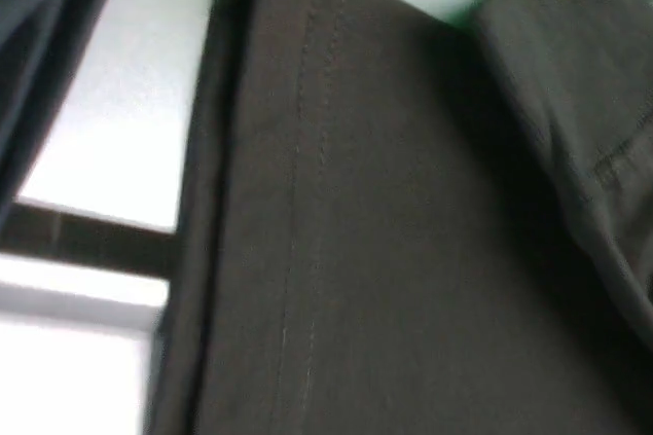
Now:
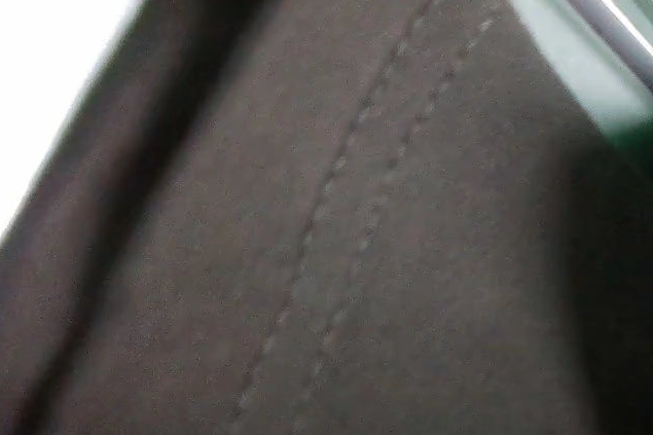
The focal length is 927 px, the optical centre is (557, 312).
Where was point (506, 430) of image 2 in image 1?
[426, 165]
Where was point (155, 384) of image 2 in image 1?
[258, 162]
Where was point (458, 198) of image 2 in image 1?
[367, 62]
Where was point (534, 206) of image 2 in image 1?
[409, 56]
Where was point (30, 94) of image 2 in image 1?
[180, 62]
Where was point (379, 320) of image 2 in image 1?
[345, 125]
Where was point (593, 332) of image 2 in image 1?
[463, 111]
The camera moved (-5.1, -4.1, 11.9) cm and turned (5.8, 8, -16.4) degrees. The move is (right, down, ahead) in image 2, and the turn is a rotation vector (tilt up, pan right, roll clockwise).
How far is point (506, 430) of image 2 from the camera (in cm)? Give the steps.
Same point in image 1: (426, 165)
Lens distortion: small
Corrected for the turn = (426, 165) rotated by (-5.8, -8, 16.4) degrees = (330, 206)
Parallax in y = 206 - 430 = -224 px
Pixels from centre = 206 - 312 = -106 px
Depth = (focal length × move down - pixels from centre × move ahead) / parallax = (927 × (-4.1) - (-106) × 11.9) / (-224) = (-3800.7 - (-1261.4)) / (-224) = -2539.3 / (-224) = 11.3 cm
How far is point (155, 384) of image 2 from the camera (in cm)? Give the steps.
Same point in image 1: (258, 162)
Lens distortion: small
Corrected for the turn = (258, 162) rotated by (-5.8, -8, 16.4) degrees = (160, 151)
Parallax in y = 151 - 384 = -233 px
Pixels from centre = 151 - 312 = -161 px
Depth = (focal length × move down - pixels from centre × move ahead) / parallax = (927 × (-4.1) - (-161) × 11.9) / (-233) = (-3800.7 - (-1915.9)) / (-233) = -1884.8 / (-233) = 8.1 cm
